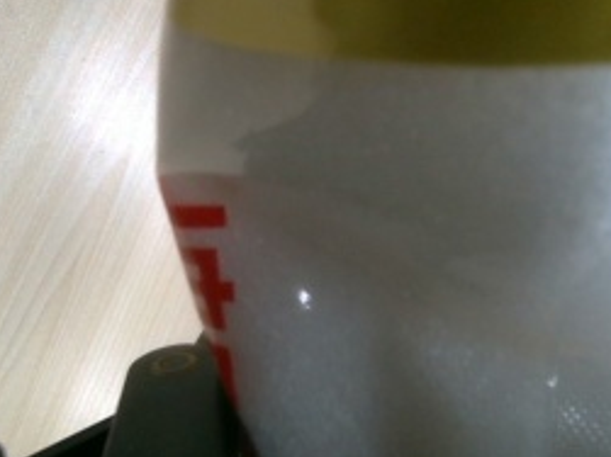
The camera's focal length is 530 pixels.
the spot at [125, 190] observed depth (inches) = 10.2
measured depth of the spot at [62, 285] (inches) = 9.5
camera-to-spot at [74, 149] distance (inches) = 8.5
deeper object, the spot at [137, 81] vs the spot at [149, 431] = spot at [137, 81]
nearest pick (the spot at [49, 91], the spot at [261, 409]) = spot at [261, 409]
